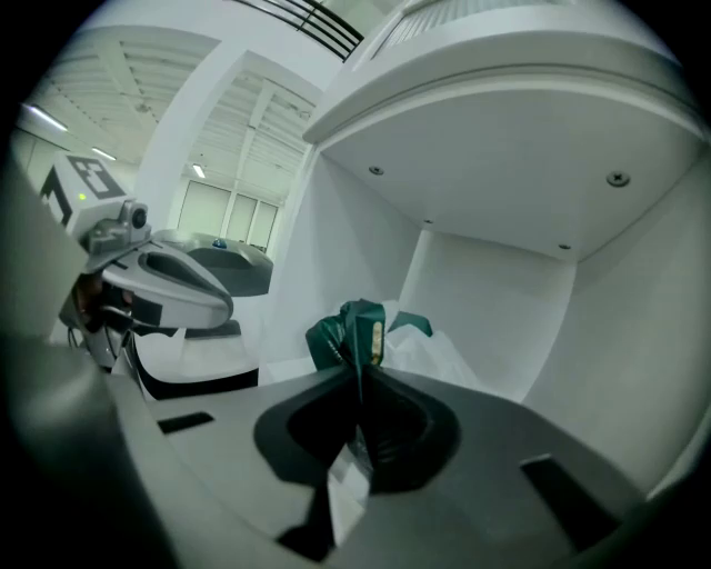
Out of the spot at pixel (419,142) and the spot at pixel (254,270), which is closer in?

spot at pixel (419,142)

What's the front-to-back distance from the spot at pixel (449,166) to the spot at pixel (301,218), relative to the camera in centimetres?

4.6

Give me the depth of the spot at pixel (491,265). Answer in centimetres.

21.3

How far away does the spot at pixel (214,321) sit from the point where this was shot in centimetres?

11.0

